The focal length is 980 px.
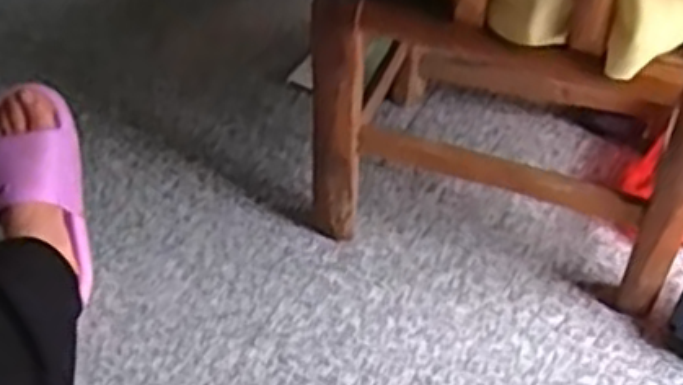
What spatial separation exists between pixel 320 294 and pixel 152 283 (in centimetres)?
17.4

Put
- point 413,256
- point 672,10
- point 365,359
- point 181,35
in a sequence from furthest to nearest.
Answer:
point 181,35 → point 413,256 → point 365,359 → point 672,10

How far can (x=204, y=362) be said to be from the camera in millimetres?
941

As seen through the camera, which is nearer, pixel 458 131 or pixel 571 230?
pixel 571 230

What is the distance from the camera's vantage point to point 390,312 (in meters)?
0.982

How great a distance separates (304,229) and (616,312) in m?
0.342

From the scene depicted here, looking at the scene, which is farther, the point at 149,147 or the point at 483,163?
the point at 149,147

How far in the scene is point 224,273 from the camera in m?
1.020

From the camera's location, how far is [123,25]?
136.6 cm

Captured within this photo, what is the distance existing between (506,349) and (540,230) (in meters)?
0.171

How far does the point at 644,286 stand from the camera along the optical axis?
929 mm

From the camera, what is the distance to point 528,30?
30.45 inches

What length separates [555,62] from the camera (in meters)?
0.824

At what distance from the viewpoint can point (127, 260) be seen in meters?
1.035

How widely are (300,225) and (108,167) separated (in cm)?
24.1

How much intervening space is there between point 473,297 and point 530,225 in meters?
0.125

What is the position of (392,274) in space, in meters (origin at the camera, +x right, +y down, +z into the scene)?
(0.053, 0.086, 1.018)

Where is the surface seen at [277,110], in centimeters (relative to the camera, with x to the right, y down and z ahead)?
(-7.9, -10.2, 121.9)

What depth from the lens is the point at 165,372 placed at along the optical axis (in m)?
0.932

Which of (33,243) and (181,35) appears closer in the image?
(33,243)

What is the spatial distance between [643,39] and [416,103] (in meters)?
0.477

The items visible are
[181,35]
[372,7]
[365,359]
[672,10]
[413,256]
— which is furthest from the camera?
[181,35]

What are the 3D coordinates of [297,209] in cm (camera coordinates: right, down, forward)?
(-4.9, 1.9, 109.4)
